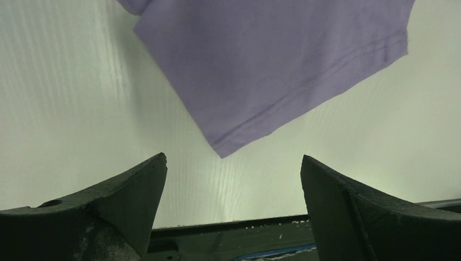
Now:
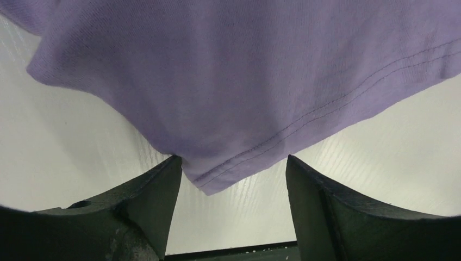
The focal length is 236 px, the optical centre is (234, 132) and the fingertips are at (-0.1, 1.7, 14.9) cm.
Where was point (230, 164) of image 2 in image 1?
[240, 129]
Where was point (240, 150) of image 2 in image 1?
[248, 116]
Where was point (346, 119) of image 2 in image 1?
[325, 92]
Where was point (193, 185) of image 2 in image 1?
[212, 147]
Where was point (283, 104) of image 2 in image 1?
[280, 78]
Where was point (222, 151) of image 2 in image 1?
[235, 115]
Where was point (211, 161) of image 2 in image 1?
[227, 123]
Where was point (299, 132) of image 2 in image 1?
[292, 102]
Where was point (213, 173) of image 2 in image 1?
[227, 136]
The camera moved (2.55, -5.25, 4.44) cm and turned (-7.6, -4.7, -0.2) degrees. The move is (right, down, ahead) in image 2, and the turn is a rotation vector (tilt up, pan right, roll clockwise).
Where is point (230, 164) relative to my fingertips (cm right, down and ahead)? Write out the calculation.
In image 1: (240, 129)
Lens distortion: small
Corrected for the turn = (240, 129) rotated by (7.6, 4.7, 0.2) degrees = (260, 97)
Shift in y = 97 − 164 = -67 px
Pixels from centre = 97 − 132 = -35 px
Depth = (focal length × move down − pixels from centre × move ahead) / shift = (236 × (-5.25) − (-35) × 4.44) / (-67) = (-1239 − (-155.4)) / (-67) = -1083.6 / (-67) = 16.2 cm
Right of the camera = (x − centre x) × depth / focal length = (230 − 234) × 16.2 / 236 = -0.3 cm
Down from the camera = (y − centre y) × depth / focal length = (164 − 132) × 16.2 / 236 = 2.2 cm
Offset = (right, down, depth) − fingertips = (-0.3, 2.2, 16.2) − (-0.1, 1.7, 14.9) = (-0.2, 0.5, 1.3) cm
Would closing now pinch that exact spot? maybe
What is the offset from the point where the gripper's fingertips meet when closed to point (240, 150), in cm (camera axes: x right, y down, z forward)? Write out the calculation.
In image 1: (248, 116)
Lens distortion: small
Corrected for the turn = (248, 116) rotated by (7.6, 4.7, 0.2) degrees = (268, 84)
Shift in y = 84 − 150 = -66 px
Pixels from centre = 84 − 132 = -48 px
Depth = (focal length × move down − pixels from centre × move ahead) / shift = (236 × (-5.25) − (-48) × 4.44) / (-66) = (-1239 − (-213.12)) / (-66) = -1025.88 / (-66) = 15.5 cm
Right of the camera = (x − centre x) × depth / focal length = (240 − 234) × 15.5 / 236 = 0.4 cm
Down from the camera = (y − centre y) × depth / focal length = (150 − 132) × 15.5 / 236 = 1.2 cm
Offset = (right, down, depth) − fingertips = (0.4, 1.2, 15.5) − (-0.1, 1.7, 14.9) = (0.5, -0.5, 0.6) cm
Would closing now pinch that exact spot? maybe
